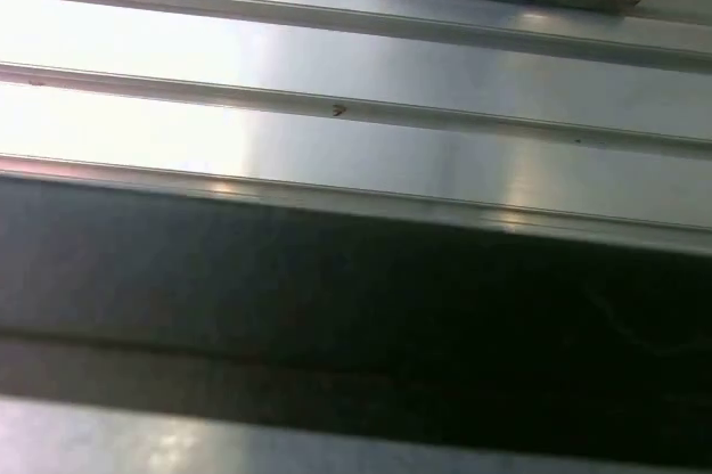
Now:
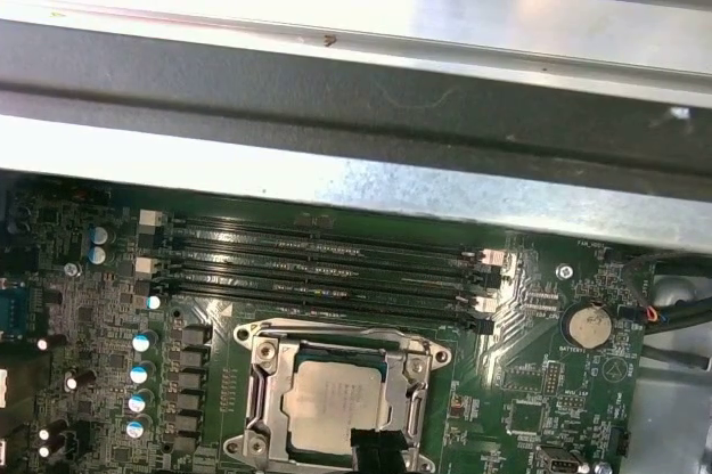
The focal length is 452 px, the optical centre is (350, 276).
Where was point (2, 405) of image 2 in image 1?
out of view
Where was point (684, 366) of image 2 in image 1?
out of view
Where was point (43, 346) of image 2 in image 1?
out of view
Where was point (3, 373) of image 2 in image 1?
out of view
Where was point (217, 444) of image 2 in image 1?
out of view
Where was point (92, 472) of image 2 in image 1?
out of view
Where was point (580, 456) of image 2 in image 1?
out of view
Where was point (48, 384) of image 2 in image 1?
out of view
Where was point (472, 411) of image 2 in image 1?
out of view
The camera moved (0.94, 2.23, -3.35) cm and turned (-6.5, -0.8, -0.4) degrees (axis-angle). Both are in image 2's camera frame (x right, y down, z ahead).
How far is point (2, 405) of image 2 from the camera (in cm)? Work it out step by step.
In image 1: out of view, so can't triangulate
Estimated depth ≈ 18.7 cm
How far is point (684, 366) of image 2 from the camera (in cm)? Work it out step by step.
In image 1: out of view, so can't triangulate
Estimated depth ≈ 23.2 cm
